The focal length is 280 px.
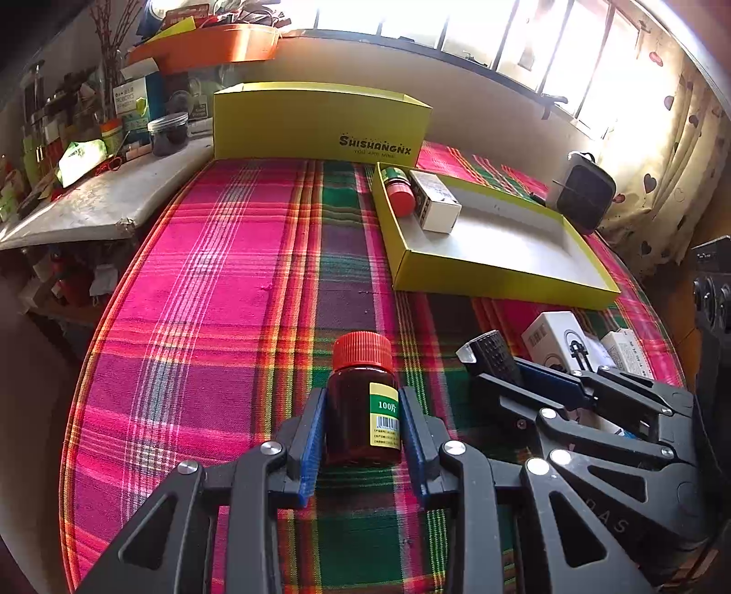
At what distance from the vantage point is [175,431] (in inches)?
4.32

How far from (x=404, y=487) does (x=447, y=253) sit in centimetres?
18.2

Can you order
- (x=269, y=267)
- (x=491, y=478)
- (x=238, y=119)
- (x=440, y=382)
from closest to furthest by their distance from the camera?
(x=491, y=478) → (x=440, y=382) → (x=269, y=267) → (x=238, y=119)

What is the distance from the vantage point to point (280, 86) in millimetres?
316

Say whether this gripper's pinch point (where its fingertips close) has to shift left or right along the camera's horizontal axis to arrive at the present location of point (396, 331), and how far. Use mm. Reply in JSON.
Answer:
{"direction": "right", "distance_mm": 21}

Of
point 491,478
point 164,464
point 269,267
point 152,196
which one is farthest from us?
point 152,196

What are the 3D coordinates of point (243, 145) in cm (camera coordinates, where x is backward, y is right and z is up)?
(-28.0, -14.9, 22.0)

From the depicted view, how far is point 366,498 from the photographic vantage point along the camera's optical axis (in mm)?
111

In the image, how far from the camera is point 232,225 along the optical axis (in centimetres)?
20.6

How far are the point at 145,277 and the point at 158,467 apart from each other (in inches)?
5.32

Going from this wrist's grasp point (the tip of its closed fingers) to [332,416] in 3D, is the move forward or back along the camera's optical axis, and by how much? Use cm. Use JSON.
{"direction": "back", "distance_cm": 2.7}

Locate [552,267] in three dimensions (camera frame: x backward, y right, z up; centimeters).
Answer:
(-26.2, 21.5, 6.0)

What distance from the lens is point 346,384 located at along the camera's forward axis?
0.11 m

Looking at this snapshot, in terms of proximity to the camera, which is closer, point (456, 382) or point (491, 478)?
point (491, 478)

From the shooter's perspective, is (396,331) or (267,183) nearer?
(396,331)

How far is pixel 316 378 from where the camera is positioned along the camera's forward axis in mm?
144

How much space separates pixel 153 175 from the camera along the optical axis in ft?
0.84

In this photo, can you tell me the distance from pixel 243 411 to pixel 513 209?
14.08 inches

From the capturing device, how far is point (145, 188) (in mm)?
235

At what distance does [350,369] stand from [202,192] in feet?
0.82

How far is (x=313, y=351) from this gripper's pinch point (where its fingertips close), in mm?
39

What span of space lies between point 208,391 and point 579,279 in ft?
1.26

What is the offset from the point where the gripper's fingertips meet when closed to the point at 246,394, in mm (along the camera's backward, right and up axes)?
(0, -58, -3)

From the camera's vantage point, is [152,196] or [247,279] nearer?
[247,279]

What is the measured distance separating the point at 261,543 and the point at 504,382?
12.0 cm

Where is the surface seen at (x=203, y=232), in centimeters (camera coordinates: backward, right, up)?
(-19.6, -13.0, 7.3)

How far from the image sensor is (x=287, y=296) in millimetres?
172
